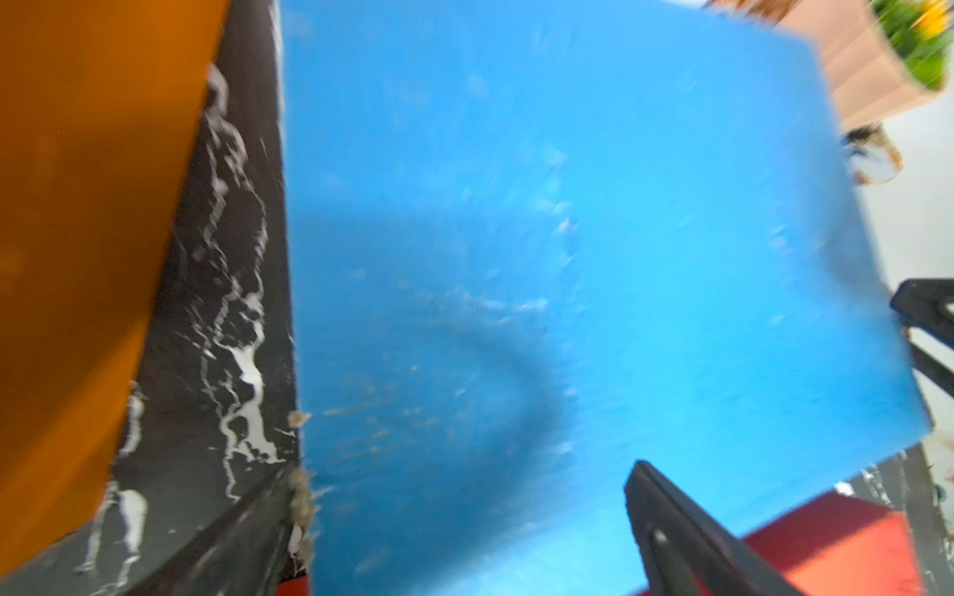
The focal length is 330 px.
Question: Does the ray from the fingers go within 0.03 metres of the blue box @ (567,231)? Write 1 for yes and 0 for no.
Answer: 0

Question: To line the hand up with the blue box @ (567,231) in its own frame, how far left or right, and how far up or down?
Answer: 0.039 metres right, 0.049 metres up

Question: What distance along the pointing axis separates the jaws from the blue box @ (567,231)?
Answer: roughly 0.063 metres

